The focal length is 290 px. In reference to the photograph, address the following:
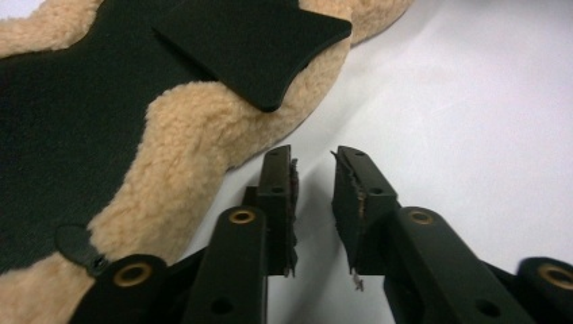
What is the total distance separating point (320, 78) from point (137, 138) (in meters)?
0.069

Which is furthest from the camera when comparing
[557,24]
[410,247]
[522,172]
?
[557,24]

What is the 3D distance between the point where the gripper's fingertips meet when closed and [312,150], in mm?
15

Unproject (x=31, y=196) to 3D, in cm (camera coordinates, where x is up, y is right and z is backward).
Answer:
(-1.0, -7.6, -8.6)

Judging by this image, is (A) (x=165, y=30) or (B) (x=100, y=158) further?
(A) (x=165, y=30)

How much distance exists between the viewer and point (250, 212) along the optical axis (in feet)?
0.225

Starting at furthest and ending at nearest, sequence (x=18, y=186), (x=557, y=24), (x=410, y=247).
(x=557, y=24) > (x=18, y=186) > (x=410, y=247)

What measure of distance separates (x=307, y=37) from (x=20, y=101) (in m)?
0.106

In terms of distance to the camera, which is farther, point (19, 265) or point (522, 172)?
point (522, 172)

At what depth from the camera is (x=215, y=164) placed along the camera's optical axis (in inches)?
3.87

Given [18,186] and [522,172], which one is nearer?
[18,186]

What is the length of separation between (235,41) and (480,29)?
0.136 m

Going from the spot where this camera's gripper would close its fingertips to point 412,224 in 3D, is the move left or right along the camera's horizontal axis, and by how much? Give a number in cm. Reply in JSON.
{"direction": "right", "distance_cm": 2.0}

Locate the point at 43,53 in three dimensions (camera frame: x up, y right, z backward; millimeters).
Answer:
(44, -97, -116)

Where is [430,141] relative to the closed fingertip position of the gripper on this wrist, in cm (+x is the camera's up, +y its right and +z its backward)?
(1.6, 5.1, -0.9)

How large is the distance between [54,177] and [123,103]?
0.032 m

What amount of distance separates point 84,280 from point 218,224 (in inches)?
1.60

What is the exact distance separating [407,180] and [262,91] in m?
0.066

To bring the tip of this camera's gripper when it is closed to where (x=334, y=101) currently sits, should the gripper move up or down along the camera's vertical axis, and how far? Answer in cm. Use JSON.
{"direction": "up", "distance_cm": 3.5}

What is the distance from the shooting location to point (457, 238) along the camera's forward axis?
6.4 centimetres

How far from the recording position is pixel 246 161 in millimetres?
120

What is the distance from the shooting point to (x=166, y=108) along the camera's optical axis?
9.6 centimetres

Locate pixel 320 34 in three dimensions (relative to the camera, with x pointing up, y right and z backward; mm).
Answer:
(47, 12, -107)

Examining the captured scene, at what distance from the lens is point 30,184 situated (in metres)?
0.089

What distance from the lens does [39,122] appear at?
10.0 cm

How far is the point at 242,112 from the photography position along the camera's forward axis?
0.097 metres

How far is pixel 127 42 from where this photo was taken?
0.389 feet
